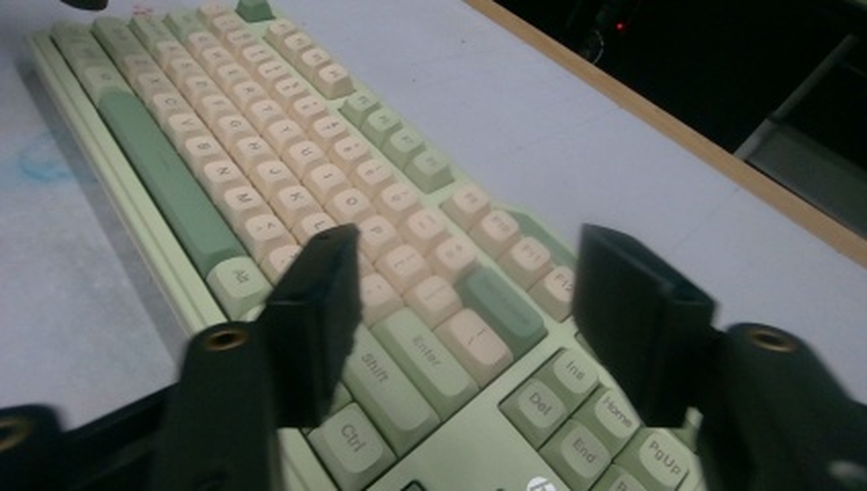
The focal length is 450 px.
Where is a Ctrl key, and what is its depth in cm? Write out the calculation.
Location: (352, 451)
Endpoints: (327, 466), (375, 432)
Span in pixels = √((375 - 327)² + (466 - 432)²) = 59 px
True span ≈ 1.7 cm
Distance from the camera = focal length × true span / span in pixels = 450 × 1.7 / 59 = 13.0 cm
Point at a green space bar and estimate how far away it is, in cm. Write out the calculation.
Location: (209, 240)
Endpoints: (149, 191), (185, 167)
Span in pixels = √((185 - 149)² + (191 - 167)²) = 43 px
True span ≈ 1.7 cm
Distance from the camera = focal length × true span / span in pixels = 450 × 1.7 / 43 = 17.8 cm
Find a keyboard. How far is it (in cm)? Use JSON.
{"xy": [248, 148], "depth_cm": 20.3}
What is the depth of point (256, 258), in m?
0.171
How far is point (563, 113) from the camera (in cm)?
36.7
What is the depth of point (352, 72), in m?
0.331
